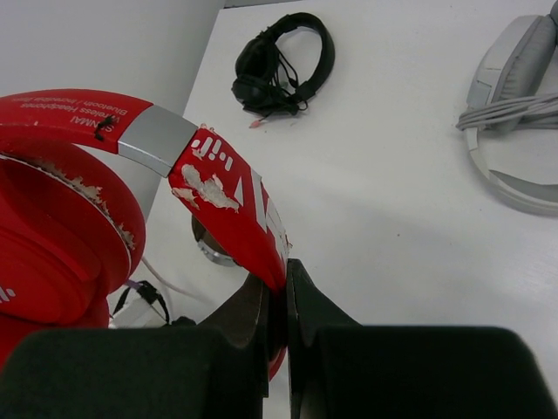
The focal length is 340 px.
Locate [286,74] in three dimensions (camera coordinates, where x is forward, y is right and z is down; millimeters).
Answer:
(607, 2, -247)

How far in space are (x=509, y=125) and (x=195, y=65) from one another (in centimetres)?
78.0

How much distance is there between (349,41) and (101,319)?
1.771 ft

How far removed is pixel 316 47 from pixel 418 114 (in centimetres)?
23.5

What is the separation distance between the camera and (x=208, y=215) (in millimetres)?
92

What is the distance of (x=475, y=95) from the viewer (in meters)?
0.343

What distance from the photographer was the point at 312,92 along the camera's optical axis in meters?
0.559

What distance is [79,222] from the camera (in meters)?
0.128

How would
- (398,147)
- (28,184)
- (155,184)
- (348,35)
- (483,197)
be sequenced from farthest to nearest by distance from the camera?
(155,184), (348,35), (398,147), (483,197), (28,184)

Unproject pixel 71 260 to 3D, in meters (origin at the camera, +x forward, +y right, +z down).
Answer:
(0.125, -0.079, 0.017)

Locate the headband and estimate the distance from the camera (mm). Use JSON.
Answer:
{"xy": [227, 187], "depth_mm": 91}

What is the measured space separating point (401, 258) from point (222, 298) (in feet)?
1.123

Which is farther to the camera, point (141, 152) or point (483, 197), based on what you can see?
point (483, 197)

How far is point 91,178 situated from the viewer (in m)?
0.129

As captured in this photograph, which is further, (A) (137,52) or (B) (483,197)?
(A) (137,52)

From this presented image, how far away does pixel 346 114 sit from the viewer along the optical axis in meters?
0.531

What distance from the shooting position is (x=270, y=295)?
101mm

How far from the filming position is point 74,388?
3.0 cm
